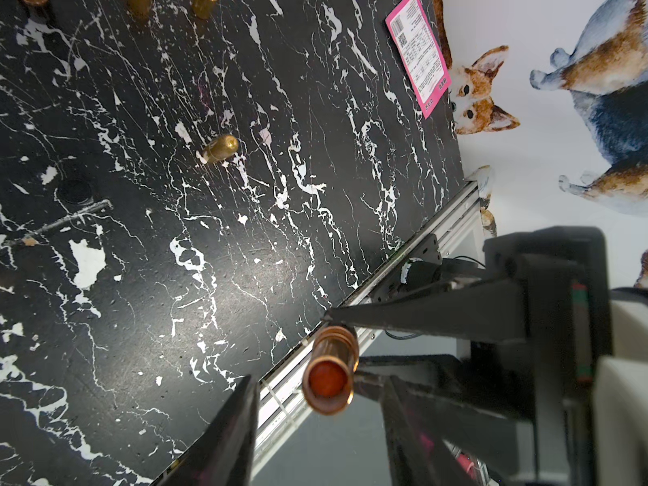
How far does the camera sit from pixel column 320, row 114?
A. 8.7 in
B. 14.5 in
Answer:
B. 14.5 in
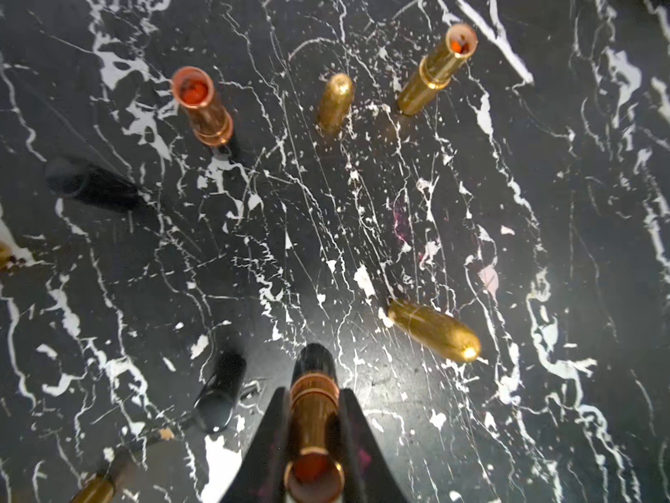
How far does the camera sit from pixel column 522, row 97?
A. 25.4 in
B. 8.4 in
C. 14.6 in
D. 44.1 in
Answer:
B. 8.4 in
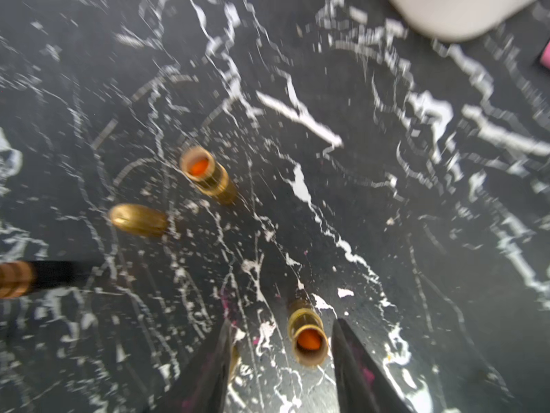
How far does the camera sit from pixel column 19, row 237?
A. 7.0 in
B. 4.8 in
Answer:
A. 7.0 in
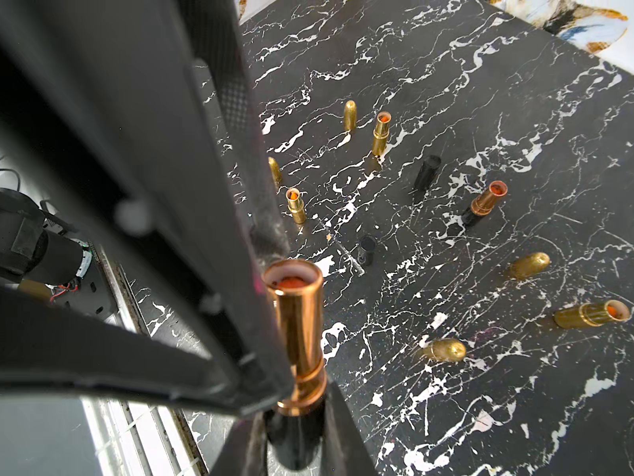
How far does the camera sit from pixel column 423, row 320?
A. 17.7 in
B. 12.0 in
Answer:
B. 12.0 in
